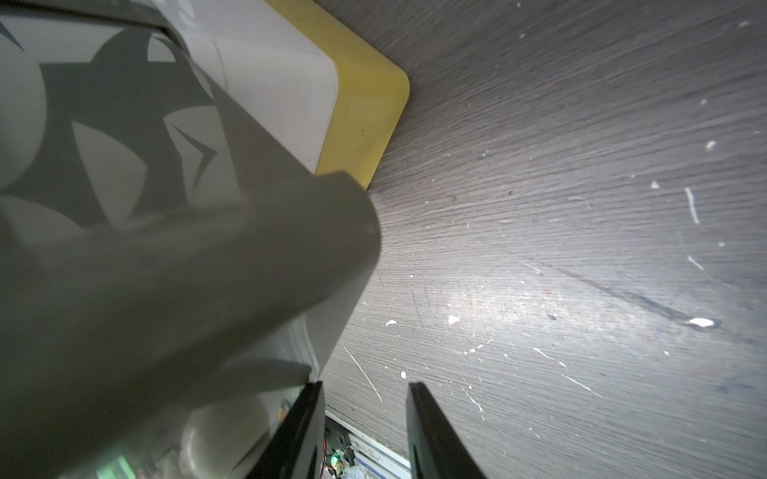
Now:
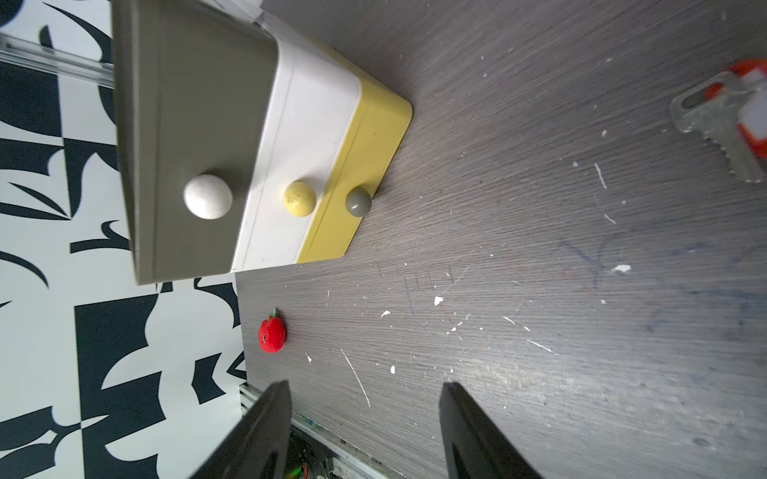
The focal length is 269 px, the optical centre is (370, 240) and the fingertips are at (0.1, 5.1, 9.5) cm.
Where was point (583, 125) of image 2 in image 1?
[677, 131]
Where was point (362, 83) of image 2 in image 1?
[337, 65]
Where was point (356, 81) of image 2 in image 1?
[329, 65]
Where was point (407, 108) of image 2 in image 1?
[403, 83]
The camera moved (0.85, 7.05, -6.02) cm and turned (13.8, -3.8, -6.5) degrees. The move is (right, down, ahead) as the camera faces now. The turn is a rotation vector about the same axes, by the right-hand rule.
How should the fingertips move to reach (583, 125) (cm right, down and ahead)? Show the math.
Same point in image 1: (677, 131)
Lens distortion: small
With the camera's turn undone = (677, 131) rotated by (-13.8, 3.8, 6.5) degrees = (710, 232)
Disparity in x = 710 - 583 = 127 px
Pixels from centre = 710 - 370 = 340 px
Depth = (focal length * move right - pixels from centre * move ahead) / disparity = (269 * 0.85 - 340 * (-6.02)) / 127 = (228.65 - (-2046.8)) / 127 = 2275.45 / 127 = 17.9 cm
Right of the camera: about 14.2 cm
Down from the camera: about -7.2 cm
From the fingertips = (right, down, depth) - fingertips = (14.2, -7.2, 17.9) - (0.1, 5.1, 9.5) = (14.1, -12.3, 8.4) cm
Between the fingers? no
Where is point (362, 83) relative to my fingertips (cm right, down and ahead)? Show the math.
Same point in image 1: (337, 65)
Lens distortion: small
With the camera's turn undone = (337, 65) rotated by (-13.8, 3.8, 6.5) degrees = (372, 145)
Disparity in y = 145 - 83 = 62 px
Pixels from centre = 145 - 240 = -95 px
Depth = (focal length * move down - pixels from centre * move ahead) / disparity = (269 * 7.05 - (-95) * (-6.02)) / 62 = (1896.45 - 571.9) / 62 = 1324.55 / 62 = 21.4 cm
Right of the camera: about -0.6 cm
Down from the camera: about -11.6 cm
From the fingertips = (right, down, depth) - fingertips = (-0.6, -11.6, 21.4) - (0.1, 5.1, 9.5) = (-0.7, -16.7, 11.9) cm
Between the fingers? no
